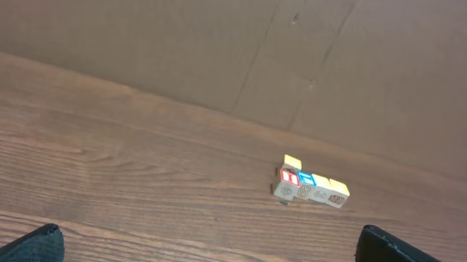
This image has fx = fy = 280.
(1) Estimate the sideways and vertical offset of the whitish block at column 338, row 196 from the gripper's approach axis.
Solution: 21cm right / 20cm down.
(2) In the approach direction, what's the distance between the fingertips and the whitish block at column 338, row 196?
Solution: 29cm.
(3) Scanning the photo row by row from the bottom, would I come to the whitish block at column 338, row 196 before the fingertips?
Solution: No.
